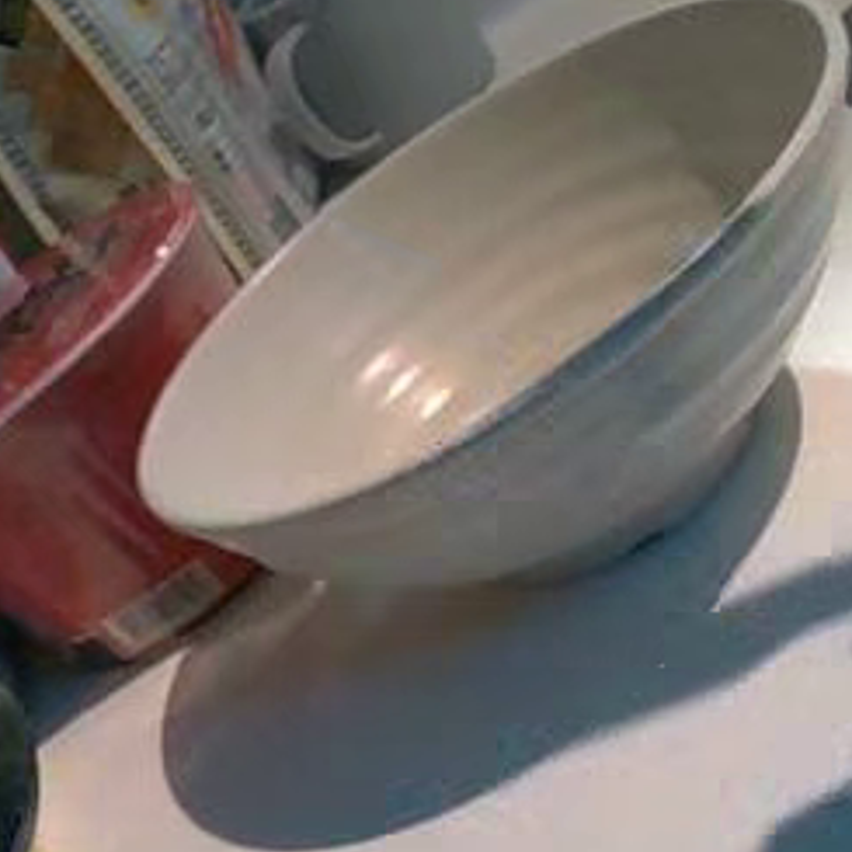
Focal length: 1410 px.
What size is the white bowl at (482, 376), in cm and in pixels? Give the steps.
Physical size ≈ 12.8 cm
Edges: (254, 554), (842, 97)
Apparent size = √((842 − 254)² + (554 − 97)²) = 745 px
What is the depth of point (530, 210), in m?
0.35
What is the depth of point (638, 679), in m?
0.27
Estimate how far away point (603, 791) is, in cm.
25.1
